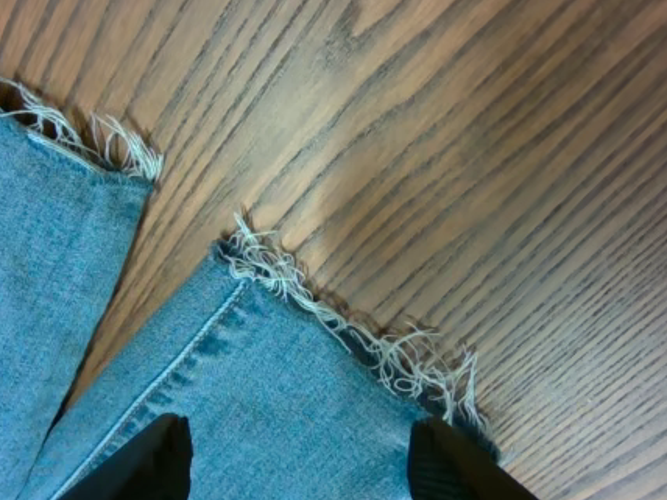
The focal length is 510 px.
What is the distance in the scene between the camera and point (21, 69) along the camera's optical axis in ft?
0.536

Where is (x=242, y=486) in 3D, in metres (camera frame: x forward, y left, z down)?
(0.204, 0.038, 0.098)

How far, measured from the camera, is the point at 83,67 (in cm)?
16.1

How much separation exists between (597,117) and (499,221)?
0.128ft

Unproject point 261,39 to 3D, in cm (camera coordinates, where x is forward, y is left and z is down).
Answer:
(15.1, 2.2, -6.3)

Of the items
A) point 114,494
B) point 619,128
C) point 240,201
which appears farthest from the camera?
point 240,201

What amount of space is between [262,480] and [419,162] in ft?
0.458

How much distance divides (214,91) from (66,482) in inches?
7.41

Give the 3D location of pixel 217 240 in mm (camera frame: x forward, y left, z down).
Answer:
(170, 40, -3)

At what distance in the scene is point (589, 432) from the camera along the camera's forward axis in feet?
0.587

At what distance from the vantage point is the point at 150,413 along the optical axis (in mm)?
200

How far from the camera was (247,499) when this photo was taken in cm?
20.6

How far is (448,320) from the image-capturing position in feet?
0.566

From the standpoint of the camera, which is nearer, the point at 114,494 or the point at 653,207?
the point at 114,494

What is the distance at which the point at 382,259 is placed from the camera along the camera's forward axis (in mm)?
168

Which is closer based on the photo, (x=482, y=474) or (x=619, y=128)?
(x=482, y=474)

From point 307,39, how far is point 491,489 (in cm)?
12.9

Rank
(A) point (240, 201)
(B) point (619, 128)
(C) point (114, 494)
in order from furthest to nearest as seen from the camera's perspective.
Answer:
1. (A) point (240, 201)
2. (B) point (619, 128)
3. (C) point (114, 494)

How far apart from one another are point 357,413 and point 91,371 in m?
0.109

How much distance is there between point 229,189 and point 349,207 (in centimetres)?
4.0

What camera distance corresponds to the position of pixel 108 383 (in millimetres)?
199

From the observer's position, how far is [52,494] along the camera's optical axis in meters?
0.224

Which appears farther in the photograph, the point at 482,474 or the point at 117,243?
the point at 117,243
